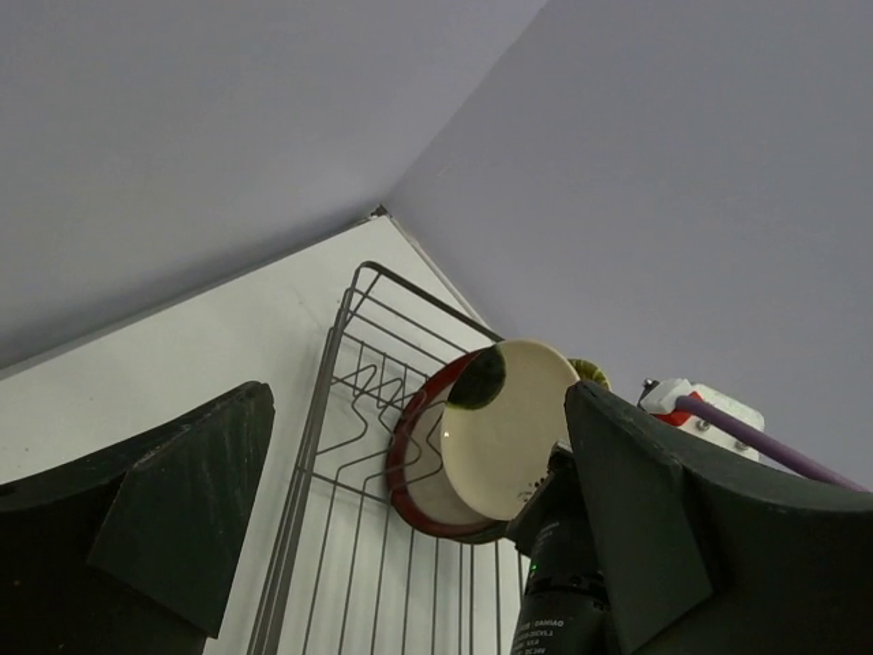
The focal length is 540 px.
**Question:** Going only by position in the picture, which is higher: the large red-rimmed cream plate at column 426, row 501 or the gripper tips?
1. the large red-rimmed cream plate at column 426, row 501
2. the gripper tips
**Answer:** 2

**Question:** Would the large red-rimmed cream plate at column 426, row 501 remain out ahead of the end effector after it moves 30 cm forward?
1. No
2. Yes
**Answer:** 1

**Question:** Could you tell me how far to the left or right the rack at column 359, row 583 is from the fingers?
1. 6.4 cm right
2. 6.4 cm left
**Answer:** 2

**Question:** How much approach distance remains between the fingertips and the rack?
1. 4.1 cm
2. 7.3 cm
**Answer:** 1

